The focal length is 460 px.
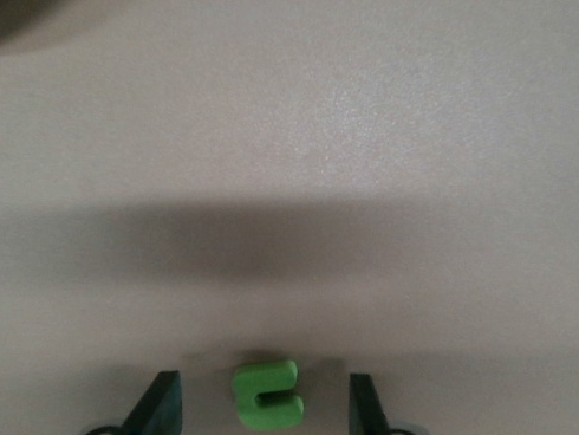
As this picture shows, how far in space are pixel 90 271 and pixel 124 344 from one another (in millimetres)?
32

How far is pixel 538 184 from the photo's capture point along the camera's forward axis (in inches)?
6.53

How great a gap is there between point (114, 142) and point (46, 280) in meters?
0.060

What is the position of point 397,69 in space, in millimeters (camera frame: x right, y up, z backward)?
(39, 54, -166)

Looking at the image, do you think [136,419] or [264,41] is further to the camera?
[264,41]

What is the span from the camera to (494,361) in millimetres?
171

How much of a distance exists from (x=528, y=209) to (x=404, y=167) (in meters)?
0.049

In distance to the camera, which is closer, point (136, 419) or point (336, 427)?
point (136, 419)

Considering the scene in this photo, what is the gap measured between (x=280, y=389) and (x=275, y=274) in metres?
0.043

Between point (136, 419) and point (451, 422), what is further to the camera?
point (451, 422)

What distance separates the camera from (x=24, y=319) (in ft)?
0.590

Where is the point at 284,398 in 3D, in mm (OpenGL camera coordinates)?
(-2, -69, -173)

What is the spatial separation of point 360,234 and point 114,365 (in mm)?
109

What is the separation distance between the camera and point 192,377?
7.01 inches

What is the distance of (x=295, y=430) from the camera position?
0.177 m

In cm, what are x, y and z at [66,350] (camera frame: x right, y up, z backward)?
(-8.8, -5.3, -18.0)

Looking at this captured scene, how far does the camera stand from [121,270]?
0.579 feet

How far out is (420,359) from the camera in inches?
6.80

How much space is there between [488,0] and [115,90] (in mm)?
140

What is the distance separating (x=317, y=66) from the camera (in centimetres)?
16.8

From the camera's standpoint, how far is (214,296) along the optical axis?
0.175 meters
